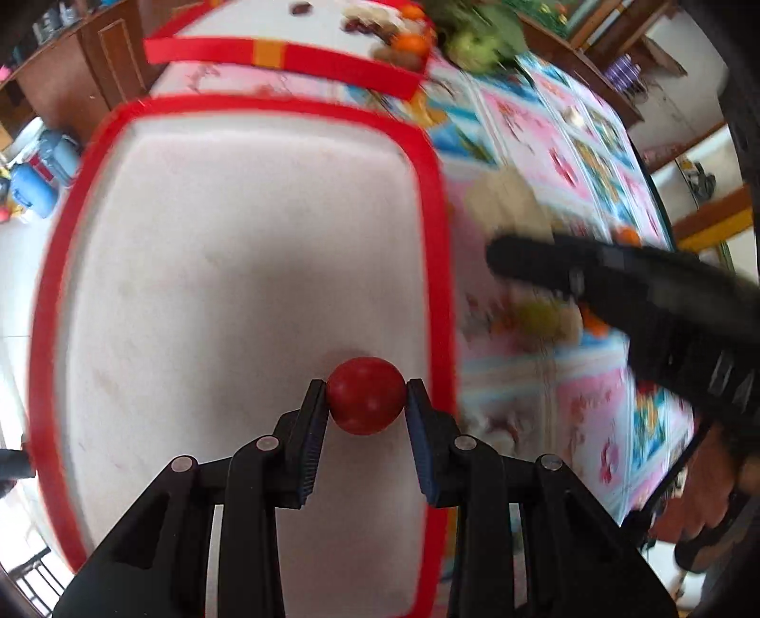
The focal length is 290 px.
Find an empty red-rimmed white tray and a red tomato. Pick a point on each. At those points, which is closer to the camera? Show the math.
Empty red-rimmed white tray: pixel (430, 200), depth ≈ 15.2 cm
Red tomato: pixel (364, 395), depth ≈ 10.7 cm
Comparison: 10.7 < 15.2
Answer: red tomato
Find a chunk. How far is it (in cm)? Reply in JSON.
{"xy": [506, 202], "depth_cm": 9.1}
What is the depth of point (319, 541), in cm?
11.5
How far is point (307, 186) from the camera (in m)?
0.152
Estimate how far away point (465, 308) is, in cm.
16.7
